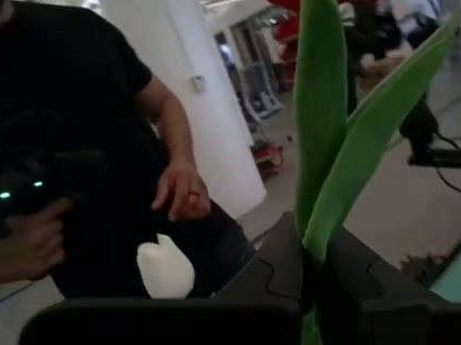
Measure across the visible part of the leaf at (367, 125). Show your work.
True span ≈ 1.0 cm
Opposite edges: (353, 117), (390, 139)
Span in pixels = √((390 - 353)² + (139 - 117)²) = 43 px
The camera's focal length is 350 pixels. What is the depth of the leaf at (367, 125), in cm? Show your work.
Distance = focal length × true span / span in pixels = 350 × 1.0 / 43 = 8.1 cm
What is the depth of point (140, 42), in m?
2.48
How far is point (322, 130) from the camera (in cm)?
7.9
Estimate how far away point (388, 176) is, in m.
2.74
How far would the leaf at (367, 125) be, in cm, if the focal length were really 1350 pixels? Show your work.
Distance = focal length × true span / span in pixels = 1350 × 1.0 / 43 = 31.4 cm
